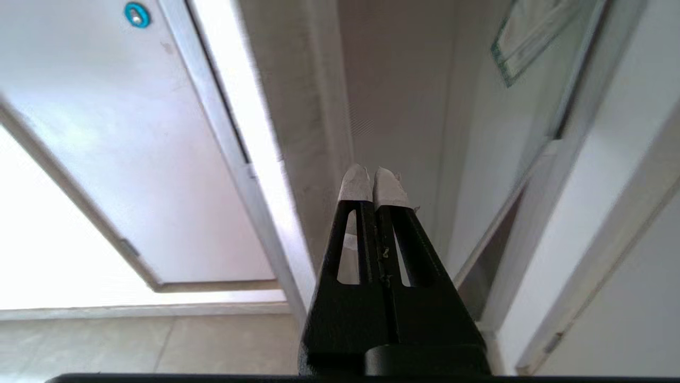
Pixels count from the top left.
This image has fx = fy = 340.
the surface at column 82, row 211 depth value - 112.5 centimetres
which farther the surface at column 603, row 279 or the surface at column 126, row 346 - the surface at column 126, row 346
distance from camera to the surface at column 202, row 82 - 58.9 centimetres
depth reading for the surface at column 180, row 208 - 114.7 centimetres
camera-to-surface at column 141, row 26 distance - 74.5 centimetres
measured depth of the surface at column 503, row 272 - 95.7 centimetres
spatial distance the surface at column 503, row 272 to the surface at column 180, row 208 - 101.6 centimetres
